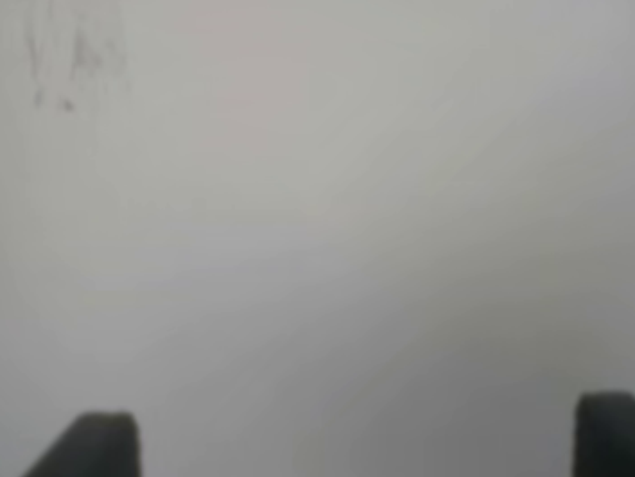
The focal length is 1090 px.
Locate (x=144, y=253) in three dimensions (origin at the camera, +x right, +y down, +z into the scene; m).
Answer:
(-0.065, 0.006, 0.413)

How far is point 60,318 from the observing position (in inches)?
15.77

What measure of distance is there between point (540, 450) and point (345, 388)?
0.234ft

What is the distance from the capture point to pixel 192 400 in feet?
1.280

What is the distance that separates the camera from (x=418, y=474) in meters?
0.384

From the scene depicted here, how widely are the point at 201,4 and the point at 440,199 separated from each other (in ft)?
0.439

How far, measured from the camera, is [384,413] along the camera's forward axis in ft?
1.286

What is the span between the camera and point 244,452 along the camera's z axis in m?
0.384

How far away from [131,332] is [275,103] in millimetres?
112

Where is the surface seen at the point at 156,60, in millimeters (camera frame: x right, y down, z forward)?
(-67, -74, 450)

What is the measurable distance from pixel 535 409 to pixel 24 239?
0.651 ft

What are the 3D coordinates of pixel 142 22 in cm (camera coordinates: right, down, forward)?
(-7.4, -9.1, 45.7)

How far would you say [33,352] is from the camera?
39.5 centimetres

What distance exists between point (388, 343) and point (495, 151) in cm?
9.4

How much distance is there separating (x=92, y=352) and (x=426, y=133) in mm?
157

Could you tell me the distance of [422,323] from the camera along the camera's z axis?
40.7 centimetres

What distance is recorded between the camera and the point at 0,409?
1.264 ft

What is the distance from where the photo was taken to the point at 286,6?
46.4cm
